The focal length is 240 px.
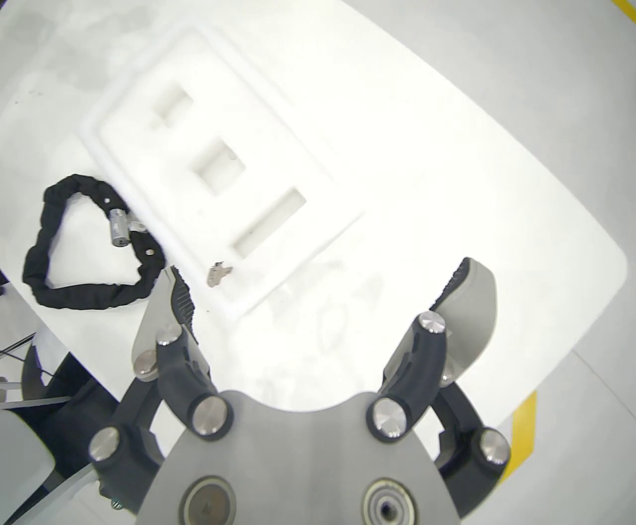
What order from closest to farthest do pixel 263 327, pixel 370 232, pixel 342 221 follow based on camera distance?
pixel 342 221, pixel 370 232, pixel 263 327

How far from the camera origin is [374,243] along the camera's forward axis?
11.02 inches

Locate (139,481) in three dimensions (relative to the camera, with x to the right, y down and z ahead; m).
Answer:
(-0.045, 0.061, 0.060)

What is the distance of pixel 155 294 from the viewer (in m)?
0.101

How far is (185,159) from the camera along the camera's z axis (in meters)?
0.264

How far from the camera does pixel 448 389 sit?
3.32 inches

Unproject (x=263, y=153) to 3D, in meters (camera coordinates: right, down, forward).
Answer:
(-0.046, -0.112, 0.260)

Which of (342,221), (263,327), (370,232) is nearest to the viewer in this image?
(342,221)

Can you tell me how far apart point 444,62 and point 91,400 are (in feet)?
3.375

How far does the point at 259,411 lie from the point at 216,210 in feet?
0.784

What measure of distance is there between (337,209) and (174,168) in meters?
0.186

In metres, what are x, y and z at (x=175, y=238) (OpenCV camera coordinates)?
(-0.151, -0.020, 0.276)

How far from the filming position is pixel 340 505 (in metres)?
0.046

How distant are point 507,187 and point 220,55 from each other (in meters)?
0.366

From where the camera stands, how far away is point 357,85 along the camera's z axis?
0.894 ft

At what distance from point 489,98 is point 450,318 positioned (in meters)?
0.324

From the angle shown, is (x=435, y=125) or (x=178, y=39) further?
(x=178, y=39)

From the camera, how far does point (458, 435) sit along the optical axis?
75 millimetres

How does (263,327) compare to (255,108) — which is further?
(263,327)

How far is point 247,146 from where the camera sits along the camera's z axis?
0.854 feet

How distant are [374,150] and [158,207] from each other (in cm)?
25.7

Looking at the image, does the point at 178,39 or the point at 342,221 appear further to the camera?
the point at 178,39

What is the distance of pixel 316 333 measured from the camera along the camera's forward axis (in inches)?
11.70
